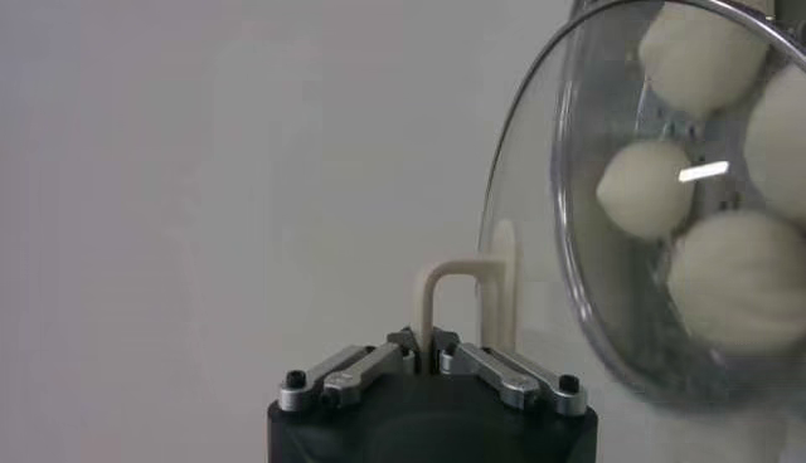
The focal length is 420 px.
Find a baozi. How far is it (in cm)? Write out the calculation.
Location: (645, 189)
Opposite edges: (616, 154), (680, 218)
Size in the image = sqrt((680 - 616)**2 + (218 - 154)**2) = 91 px
True size ~ 6.4 cm
Distance from the camera = focal length * true size / size in the image = 420 * 6.4 / 91 = 29.5 cm
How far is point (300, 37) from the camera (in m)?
0.583
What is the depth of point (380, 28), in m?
0.583
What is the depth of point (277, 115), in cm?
57.4
